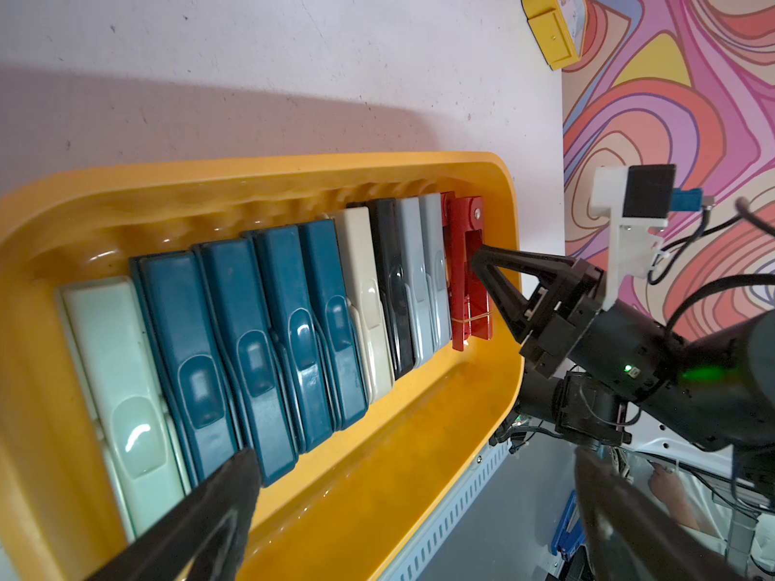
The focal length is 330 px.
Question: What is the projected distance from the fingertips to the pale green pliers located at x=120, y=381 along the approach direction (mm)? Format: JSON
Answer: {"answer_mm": 45}

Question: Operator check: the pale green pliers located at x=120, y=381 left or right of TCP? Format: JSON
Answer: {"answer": "left"}

